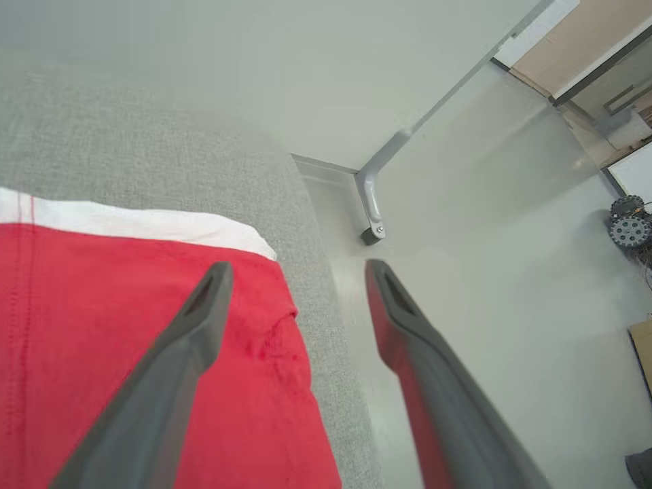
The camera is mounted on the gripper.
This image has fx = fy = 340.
**Question:** closest to cam between point (634, 371) and point (370, 78)?
**Answer:** Point (370, 78)

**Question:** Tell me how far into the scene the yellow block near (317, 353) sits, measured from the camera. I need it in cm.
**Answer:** Yellow block not visible

**Question:** Need the farther of the floor near (496, 271) and point (392, 70) from the camera.
**Answer:** The floor near (496, 271)

**Question:** I want to know how far point (45, 231) is from the camera. I need it in cm.
**Answer:** 15.5 cm

